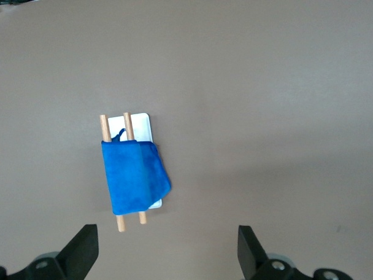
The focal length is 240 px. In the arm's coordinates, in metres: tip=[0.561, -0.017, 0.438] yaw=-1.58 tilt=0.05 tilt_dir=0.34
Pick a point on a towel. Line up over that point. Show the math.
Towel: at (135, 176)
Going straight down, the gripper lands at: (182, 166)
Error right in the image ≈ -0.095 m
Error up in the image ≈ -0.004 m
Image right, in the arm's axes = (cos(yaw), sin(yaw)) = (cos(-1.58), sin(-1.58)) = (-0.009, -1.000)
Image up, in the arm's axes = (-sin(yaw), cos(yaw)) = (1.000, -0.009)
Move = error right * image right + error up * image up = -0.095 * (-0.009, -1.000) + (-0.004) * (1.000, -0.009) = (-0.003, 0.095) m
Goal = tip + move = (0.561, -0.017) + (-0.003, 0.095) = (0.558, 0.078) m
Distance to move = sqrt((-0.003)^2 + 0.095^2) = 0.095 m
Lined up before moving (within 0.02 m)? 0.095 >= 0.02, so no
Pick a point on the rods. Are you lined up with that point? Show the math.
Rods: at (121, 223)
Going straight down, the gripper lands at: (182, 166)
Error right in the image ≈ -0.131 m
Error up in the image ≈ -0.108 m
Image right, in the arm's axes = (cos(yaw), sin(yaw)) = (cos(-1.58), sin(-1.58)) = (-0.009, -1.000)
Image up, in the arm's axes = (-sin(yaw), cos(yaw)) = (1.000, -0.009)
Move = error right * image right + error up * image up = -0.131 * (-0.009, -1.000) + (-0.108) * (1.000, -0.009) = (-0.107, 0.132) m
Goal = tip + move = (0.561, -0.017) + (-0.107, 0.132) = (0.454, 0.115) m
Distance to move = sqrt((-0.107)^2 + 0.132^2) = 0.170 m
Lined up (within 0.02 m)? 0.170 >= 0.02, so no
